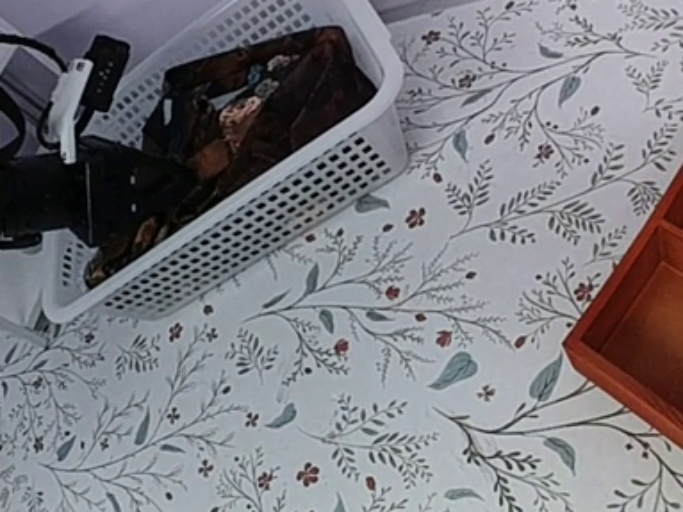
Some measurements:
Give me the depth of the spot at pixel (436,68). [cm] 51.5 cm
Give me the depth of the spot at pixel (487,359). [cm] 37.4 cm
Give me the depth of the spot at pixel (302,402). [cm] 42.7 cm
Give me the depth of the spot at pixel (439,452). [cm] 36.0 cm
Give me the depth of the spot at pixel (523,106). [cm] 44.9 cm
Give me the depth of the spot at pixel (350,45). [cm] 51.3 cm
